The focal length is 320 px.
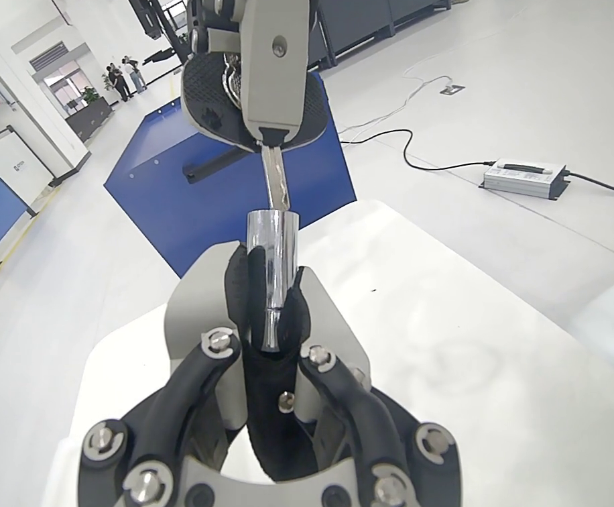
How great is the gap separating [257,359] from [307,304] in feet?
0.079

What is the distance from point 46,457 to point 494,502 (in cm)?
160.6

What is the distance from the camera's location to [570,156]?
1.469 meters

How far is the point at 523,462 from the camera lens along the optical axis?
24.6 cm

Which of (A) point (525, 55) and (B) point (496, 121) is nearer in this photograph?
(B) point (496, 121)

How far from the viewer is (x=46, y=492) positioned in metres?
0.307

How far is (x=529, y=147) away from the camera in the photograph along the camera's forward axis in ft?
5.295

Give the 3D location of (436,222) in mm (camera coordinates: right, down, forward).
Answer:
(551, -132, 1445)

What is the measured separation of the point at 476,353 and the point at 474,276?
10.5 cm

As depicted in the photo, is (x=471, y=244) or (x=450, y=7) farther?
(x=450, y=7)

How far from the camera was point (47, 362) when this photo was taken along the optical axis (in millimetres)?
1570

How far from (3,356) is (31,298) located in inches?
24.19

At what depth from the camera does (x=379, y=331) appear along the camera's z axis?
382 millimetres

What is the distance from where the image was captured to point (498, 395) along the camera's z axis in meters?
0.289

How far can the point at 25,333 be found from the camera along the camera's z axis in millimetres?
1887

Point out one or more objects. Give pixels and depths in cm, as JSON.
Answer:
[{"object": "key blade", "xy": [276, 182], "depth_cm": 12.7}]

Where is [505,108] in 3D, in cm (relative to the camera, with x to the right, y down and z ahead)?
(113.5, -82.6, 195.6)

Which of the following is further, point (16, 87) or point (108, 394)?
point (16, 87)
